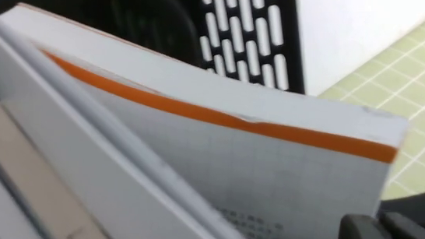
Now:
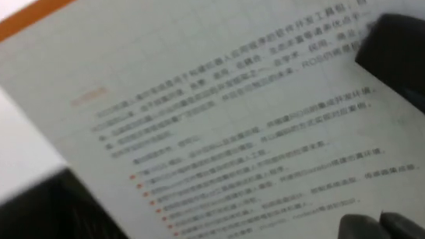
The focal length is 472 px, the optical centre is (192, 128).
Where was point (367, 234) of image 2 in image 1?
on the gripper
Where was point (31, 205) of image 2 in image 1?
out of view
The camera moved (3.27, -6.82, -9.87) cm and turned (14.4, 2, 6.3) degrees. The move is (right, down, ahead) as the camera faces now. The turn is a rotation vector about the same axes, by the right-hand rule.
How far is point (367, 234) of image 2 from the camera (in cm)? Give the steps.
In image 1: it moves with the camera, so can't triangulate
Estimated depth ≈ 10.1 cm
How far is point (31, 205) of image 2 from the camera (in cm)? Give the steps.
In image 1: out of view, so can't triangulate
Estimated depth ≈ 40.5 cm
